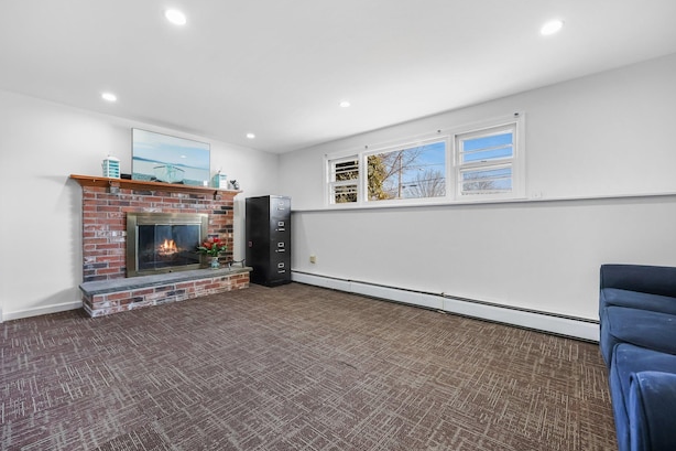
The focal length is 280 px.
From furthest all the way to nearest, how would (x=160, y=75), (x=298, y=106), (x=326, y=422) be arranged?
(x=298, y=106), (x=160, y=75), (x=326, y=422)

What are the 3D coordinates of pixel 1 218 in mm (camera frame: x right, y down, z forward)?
(-3575, -69, 2939)

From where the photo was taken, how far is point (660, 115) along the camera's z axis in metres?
2.30

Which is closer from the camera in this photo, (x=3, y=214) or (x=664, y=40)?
(x=664, y=40)

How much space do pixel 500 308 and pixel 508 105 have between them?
7.09 ft

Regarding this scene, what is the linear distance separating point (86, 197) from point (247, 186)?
2.26 m

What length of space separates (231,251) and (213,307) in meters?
1.53

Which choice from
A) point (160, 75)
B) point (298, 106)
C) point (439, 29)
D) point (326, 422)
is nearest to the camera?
point (326, 422)

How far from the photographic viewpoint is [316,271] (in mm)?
4867

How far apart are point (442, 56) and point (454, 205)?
64.5 inches

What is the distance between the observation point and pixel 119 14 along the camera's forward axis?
1.85 meters

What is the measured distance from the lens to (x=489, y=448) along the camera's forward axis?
1.32 meters

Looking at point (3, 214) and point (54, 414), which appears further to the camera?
point (3, 214)

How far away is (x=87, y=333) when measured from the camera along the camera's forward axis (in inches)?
104

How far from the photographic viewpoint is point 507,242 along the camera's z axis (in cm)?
298

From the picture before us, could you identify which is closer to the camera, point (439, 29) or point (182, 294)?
point (439, 29)

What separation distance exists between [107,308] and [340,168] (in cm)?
364

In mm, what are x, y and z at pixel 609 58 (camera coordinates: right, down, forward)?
(2252, -1379, 2328)

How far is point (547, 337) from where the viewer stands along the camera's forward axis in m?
2.56

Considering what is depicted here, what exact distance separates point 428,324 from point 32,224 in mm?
4511

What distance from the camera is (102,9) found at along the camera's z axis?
5.90ft

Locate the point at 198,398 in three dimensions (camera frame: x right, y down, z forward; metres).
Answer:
(-0.85, 1.06, 1.69)

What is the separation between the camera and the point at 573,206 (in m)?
2.63
